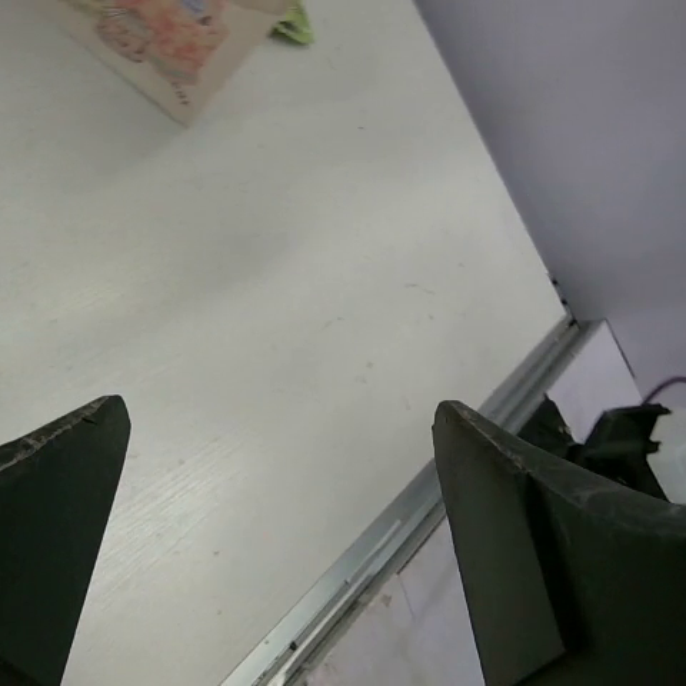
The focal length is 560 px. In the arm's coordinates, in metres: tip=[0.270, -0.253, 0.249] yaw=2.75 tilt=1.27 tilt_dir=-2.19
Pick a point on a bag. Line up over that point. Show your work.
Bag: pixel (176, 49)
Where the gripper would land: (60, 473)
Gap right in the picture ~ 0.023 m
Gap up in the picture ~ 0.272 m
Picture right, in the arm's axes = (cos(yaw), sin(yaw)) = (cos(2.75), sin(2.75)) = (-0.924, 0.382)
Picture up, in the arm's axes = (-sin(yaw), cos(yaw)) = (-0.382, -0.924)
Move = gap right * picture right + gap up * picture up = 0.023 * (-0.924, 0.382) + 0.272 * (-0.382, -0.924) = (-0.125, -0.243) m
Target = tip + move = (0.270, -0.253) + (-0.125, -0.243) = (0.145, -0.496) m
Distance to move = sqrt((-0.125)**2 + (-0.243)**2) = 0.273 m
Lined up before moving (within 0.02 m)? 0.273 >= 0.02, so no
